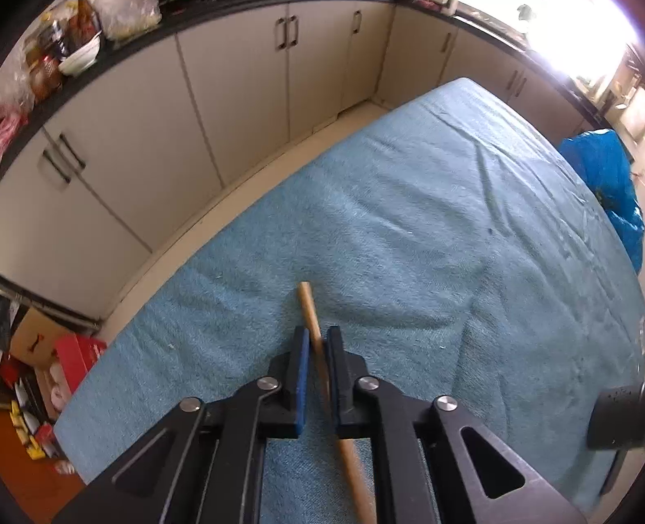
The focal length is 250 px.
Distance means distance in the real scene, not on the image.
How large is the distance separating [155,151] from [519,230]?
0.84m

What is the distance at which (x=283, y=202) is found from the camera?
0.16 metres

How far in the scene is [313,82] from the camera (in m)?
0.91

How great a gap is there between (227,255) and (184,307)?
0.129 feet

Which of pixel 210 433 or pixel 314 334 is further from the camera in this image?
pixel 314 334

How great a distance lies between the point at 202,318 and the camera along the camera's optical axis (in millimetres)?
123

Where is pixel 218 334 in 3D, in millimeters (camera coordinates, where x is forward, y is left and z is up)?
(121, 55, -38)

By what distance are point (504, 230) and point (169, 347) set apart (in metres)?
0.25

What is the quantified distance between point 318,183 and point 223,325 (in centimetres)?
10.8

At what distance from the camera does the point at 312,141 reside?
1208mm

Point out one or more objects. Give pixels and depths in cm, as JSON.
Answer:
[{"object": "light wooden chopstick", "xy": [310, 310], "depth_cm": 12.8}]

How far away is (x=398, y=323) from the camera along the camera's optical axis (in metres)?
0.13

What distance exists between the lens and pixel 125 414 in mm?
94

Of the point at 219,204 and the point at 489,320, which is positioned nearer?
the point at 489,320

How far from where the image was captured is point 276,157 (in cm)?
113.0

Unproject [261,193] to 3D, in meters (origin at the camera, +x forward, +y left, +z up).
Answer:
(1.049, 0.266, 0.299)

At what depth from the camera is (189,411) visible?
0.195 ft

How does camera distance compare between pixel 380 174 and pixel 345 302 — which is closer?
pixel 345 302
